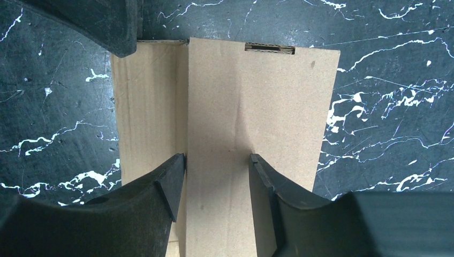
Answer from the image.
In order to align with the thin cardboard seen at 251,109, should the arm translate left or right?
right
How far must the end effector move forward until its tips are level with the thin cardboard seen at 251,109?
1.7 cm
